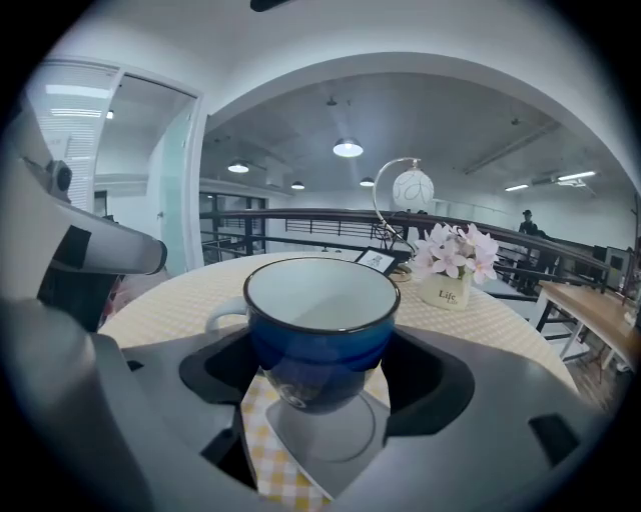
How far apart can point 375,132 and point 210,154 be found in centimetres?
413.6

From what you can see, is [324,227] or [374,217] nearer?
[374,217]

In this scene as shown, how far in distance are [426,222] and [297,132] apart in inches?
145.64

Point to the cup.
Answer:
(318,329)

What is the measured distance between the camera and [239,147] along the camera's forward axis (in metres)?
3.435

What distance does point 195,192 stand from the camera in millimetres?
1270

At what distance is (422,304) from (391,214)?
1.942ft

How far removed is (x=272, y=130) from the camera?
2869 mm

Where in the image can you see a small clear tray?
(326, 436)

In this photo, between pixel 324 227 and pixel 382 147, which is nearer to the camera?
pixel 382 147

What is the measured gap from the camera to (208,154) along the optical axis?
3.005 metres

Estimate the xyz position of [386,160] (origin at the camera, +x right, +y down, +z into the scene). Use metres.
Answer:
(1.915, -2.688, 3.820)

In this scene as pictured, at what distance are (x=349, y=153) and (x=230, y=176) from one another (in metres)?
3.524

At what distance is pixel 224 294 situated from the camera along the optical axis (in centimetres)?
30.8

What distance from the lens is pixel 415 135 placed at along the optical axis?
2.591 metres

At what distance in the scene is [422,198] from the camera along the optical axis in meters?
0.376

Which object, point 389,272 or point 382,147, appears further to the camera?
point 382,147

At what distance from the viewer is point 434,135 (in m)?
2.389

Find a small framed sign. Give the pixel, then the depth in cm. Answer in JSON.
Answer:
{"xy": [379, 261], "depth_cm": 46.2}

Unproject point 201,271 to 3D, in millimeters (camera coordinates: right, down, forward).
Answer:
(-386, 63, 416)
